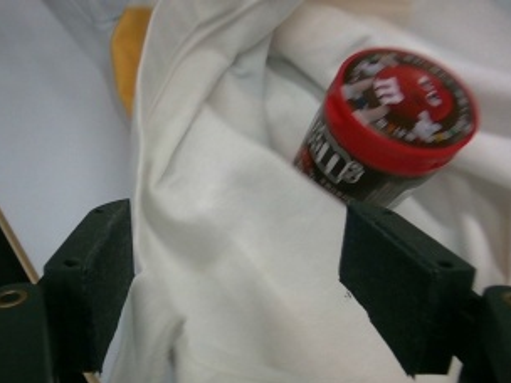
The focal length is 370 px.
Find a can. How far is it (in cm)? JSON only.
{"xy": [389, 126], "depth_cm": 15.0}
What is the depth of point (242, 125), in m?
0.214
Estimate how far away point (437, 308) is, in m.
0.068
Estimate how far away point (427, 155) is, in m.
0.147
